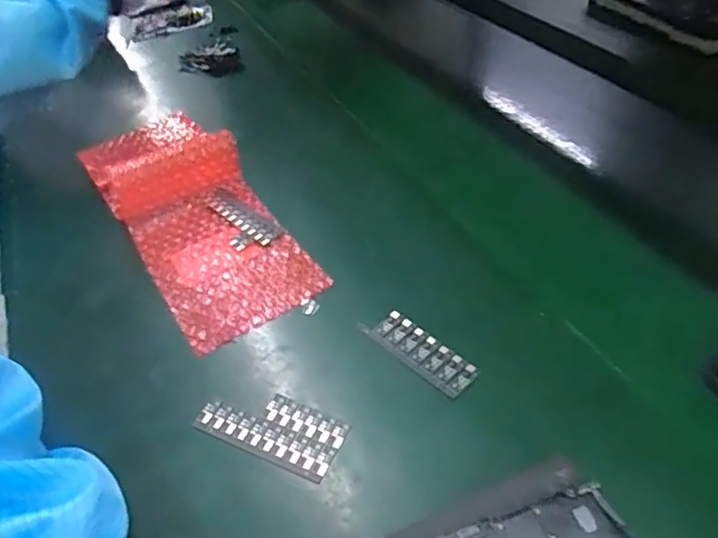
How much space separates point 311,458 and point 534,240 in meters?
0.29

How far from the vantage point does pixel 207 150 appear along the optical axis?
1.782ft

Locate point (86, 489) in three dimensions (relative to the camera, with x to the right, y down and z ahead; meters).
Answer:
(-0.138, 0.112, 0.294)

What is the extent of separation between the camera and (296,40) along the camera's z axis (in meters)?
0.90

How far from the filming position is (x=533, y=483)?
31.1 cm

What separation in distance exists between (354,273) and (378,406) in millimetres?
144

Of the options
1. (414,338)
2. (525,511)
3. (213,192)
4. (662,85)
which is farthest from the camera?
(662,85)

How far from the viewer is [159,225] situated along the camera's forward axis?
541 mm

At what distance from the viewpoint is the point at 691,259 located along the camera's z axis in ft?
1.69

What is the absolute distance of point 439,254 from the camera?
54.9 centimetres

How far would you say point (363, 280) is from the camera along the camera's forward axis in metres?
0.62

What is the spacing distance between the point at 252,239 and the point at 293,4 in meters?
0.66

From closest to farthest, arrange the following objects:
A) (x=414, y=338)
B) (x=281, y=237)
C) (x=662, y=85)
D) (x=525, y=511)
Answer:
(x=525, y=511)
(x=414, y=338)
(x=281, y=237)
(x=662, y=85)

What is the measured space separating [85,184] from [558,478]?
65.6 cm

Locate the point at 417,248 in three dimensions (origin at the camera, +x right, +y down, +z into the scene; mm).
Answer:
(58, -20, 568)

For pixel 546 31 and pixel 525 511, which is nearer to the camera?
pixel 525 511

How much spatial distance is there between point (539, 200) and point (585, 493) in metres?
0.32

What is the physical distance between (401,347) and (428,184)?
8.37 inches

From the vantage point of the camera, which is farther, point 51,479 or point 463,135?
point 463,135

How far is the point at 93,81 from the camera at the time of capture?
31.62 inches

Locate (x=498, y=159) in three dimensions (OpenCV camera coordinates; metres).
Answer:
(0.141, -0.111, 0.587)

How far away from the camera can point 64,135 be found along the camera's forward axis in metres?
0.75

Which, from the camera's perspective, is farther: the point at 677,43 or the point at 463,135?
the point at 677,43
